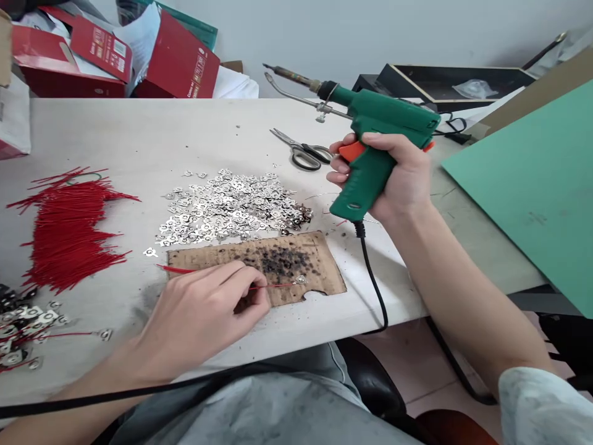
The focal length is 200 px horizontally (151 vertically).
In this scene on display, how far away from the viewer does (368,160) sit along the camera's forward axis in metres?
0.22

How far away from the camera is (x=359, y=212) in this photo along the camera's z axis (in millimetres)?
235

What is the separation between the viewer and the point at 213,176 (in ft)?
0.98

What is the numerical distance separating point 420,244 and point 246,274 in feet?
0.63

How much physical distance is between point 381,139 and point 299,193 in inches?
5.99

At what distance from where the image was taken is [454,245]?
0.23 meters

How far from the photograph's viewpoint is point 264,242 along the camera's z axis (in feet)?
0.86

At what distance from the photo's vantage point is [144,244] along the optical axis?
22.5 cm

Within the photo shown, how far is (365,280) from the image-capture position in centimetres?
27.7

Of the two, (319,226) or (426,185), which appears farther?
(319,226)

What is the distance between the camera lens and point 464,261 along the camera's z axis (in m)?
0.23

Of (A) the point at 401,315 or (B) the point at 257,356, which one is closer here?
(B) the point at 257,356

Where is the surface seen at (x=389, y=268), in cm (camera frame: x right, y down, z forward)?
(12.9, 8.6, 29.9)

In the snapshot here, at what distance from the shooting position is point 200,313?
5.70 inches

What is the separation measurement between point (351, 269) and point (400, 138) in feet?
0.67

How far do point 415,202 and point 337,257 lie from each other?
12.8 centimetres

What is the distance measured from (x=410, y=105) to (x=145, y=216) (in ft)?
1.11

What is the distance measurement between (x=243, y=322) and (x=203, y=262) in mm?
100

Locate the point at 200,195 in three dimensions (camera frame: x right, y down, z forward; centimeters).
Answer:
(-14.2, -5.3, 27.5)

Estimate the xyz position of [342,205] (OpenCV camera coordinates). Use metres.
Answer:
(0.051, -0.026, 0.234)
